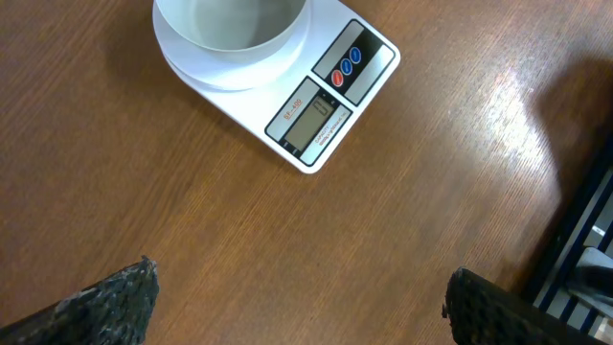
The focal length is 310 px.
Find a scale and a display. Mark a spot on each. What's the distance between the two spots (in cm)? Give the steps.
Scale: pixel (297, 95), depth ≈ 29.0 cm
Display: pixel (320, 109), depth ≈ 29.2 cm
Difference in the image plane ≈ 2.5 cm
Depth difference = 29.2 − 29.0 = 0.2 cm
Distance = √(difference in the image plane² + depth difference²) = √(2.5² + 0.2²) = 2.5 cm
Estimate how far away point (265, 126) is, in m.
0.28
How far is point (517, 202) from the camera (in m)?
0.31
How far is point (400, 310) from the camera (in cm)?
29.2
